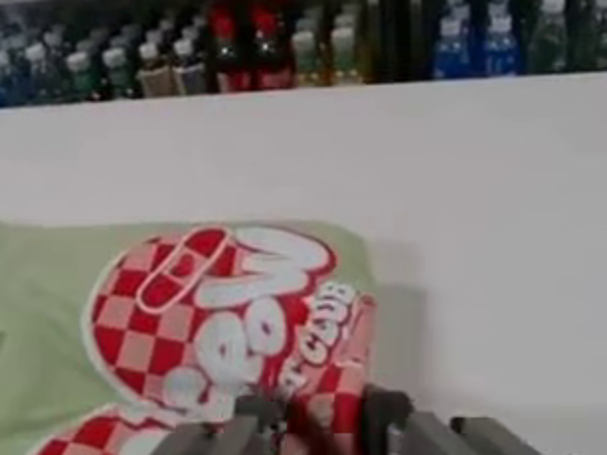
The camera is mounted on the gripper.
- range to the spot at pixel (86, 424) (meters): 0.239
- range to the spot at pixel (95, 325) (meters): 0.255
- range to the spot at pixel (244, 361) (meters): 0.229
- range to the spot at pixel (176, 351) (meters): 0.240
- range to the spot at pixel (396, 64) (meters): 1.093
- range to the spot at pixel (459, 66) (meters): 1.143
